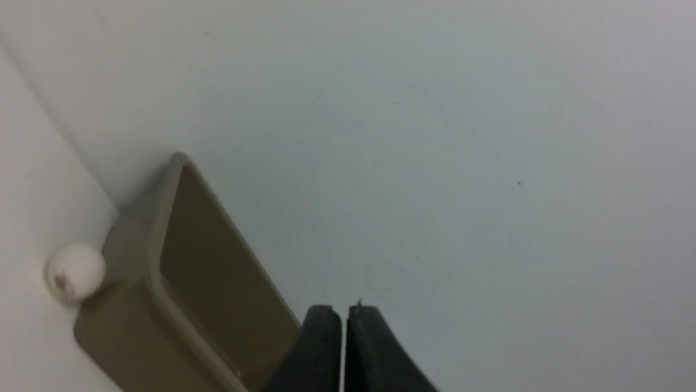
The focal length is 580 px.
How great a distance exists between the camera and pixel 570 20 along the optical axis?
1.785 feet

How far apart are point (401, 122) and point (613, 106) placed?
21.3cm

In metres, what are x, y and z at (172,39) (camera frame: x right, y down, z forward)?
(-0.159, -0.142, 0.526)

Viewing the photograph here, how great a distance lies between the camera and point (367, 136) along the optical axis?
591 mm

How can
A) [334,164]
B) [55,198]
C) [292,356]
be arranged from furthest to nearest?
1. [334,164]
2. [55,198]
3. [292,356]

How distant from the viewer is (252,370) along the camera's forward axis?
2.270ft

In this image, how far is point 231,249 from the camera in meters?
0.62

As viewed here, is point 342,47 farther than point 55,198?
Yes

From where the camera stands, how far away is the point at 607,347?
769mm

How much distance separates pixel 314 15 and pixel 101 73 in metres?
0.20

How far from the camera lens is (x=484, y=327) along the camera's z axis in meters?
0.74

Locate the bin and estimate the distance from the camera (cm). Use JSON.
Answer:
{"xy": [153, 267], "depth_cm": 40.4}

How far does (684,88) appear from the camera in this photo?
58.9 centimetres

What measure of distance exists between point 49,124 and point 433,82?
357mm

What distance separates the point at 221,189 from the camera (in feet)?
1.99

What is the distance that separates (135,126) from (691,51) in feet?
1.77

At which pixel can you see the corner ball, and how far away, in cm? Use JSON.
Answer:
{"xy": [75, 273], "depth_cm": 42.6}

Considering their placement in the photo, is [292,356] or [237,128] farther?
[237,128]

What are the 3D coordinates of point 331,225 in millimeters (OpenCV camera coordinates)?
(-18, 33, 643)
